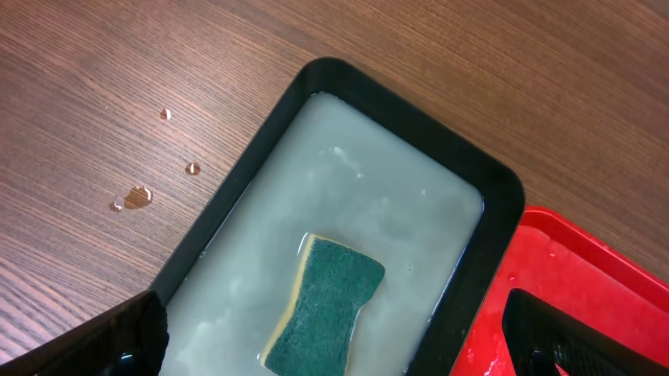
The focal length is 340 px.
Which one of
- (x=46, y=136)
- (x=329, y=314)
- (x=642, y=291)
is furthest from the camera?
(x=642, y=291)

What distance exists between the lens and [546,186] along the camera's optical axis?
297mm

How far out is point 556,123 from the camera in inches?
12.24

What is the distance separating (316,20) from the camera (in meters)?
0.292

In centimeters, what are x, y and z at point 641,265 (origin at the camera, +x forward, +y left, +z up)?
(29.8, -27.1, -6.8)

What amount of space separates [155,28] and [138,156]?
0.105m

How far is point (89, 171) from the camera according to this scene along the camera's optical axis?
0.788ft

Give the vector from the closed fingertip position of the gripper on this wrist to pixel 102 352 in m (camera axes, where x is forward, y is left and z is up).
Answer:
(-0.024, 0.048, -0.001)

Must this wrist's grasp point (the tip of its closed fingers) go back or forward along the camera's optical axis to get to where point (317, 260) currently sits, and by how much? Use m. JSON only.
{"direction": "forward", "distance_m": 0.130}

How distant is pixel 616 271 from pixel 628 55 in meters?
0.219

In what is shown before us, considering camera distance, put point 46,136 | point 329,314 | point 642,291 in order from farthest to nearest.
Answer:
1. point 642,291
2. point 46,136
3. point 329,314

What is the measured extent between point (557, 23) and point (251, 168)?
330 mm

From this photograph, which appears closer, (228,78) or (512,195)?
(512,195)

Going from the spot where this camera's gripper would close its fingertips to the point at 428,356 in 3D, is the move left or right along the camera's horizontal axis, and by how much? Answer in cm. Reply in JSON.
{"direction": "right", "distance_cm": 6.6}

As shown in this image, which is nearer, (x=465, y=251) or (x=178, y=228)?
(x=178, y=228)

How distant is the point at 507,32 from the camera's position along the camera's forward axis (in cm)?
32.1

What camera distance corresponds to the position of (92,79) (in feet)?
0.828

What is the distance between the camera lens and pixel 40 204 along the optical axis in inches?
9.12

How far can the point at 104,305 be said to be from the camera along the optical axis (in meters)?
0.227

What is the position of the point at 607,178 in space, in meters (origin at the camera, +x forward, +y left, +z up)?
(0.309, -0.251, 0.010)

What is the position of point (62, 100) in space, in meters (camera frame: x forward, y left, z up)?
(0.246, 0.200, 0.065)

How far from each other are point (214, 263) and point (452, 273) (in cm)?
17.9

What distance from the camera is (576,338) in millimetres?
67

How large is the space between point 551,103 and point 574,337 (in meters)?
0.310

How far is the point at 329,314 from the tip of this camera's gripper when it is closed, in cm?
13.2

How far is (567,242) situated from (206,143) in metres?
0.303

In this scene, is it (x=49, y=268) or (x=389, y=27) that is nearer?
(x=49, y=268)
